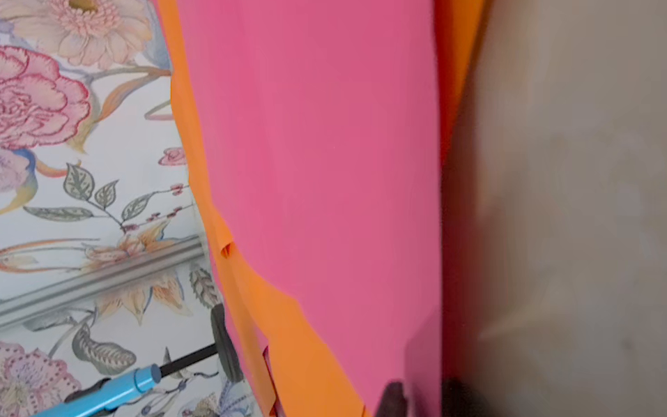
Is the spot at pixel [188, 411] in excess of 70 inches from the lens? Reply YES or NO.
NO
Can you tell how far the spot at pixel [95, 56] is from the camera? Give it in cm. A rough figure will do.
roughly 53 centimeters
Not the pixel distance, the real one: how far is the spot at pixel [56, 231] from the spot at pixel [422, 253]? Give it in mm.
roughly 802 millimeters
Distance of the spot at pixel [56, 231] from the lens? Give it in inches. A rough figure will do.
roughly 30 inches
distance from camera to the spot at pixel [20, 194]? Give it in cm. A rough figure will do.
roughly 68 centimeters
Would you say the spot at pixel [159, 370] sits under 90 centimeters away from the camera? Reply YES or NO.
YES
